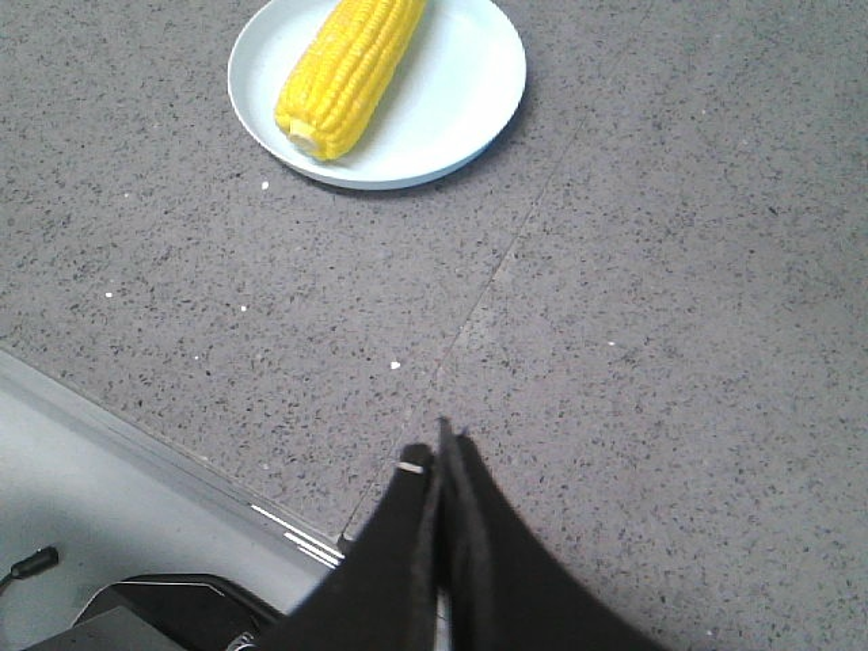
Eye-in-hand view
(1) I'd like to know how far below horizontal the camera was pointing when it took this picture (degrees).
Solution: 63
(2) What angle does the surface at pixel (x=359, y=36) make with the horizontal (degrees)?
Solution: 16
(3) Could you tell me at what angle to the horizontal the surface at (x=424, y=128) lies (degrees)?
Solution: 2
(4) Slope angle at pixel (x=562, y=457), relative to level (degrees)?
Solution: 0
